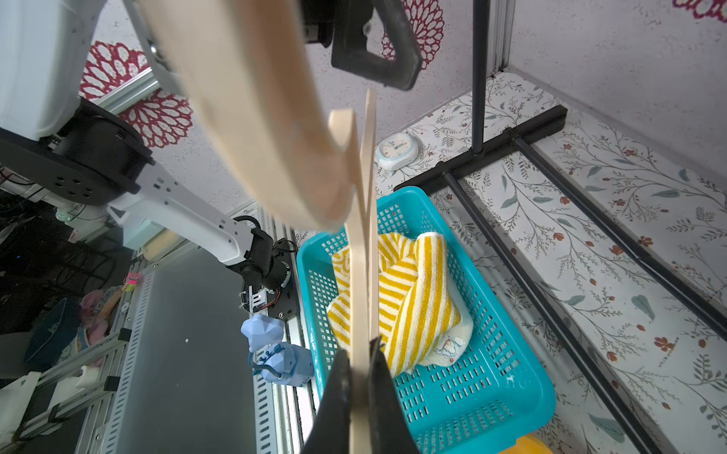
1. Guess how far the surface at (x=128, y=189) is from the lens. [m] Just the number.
0.321
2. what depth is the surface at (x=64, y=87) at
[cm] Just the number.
22.8
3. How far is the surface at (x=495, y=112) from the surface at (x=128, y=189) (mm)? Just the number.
746
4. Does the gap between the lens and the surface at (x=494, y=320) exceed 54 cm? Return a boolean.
False
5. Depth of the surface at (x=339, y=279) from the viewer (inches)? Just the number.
19.3
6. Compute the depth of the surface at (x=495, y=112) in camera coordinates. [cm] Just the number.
64.3
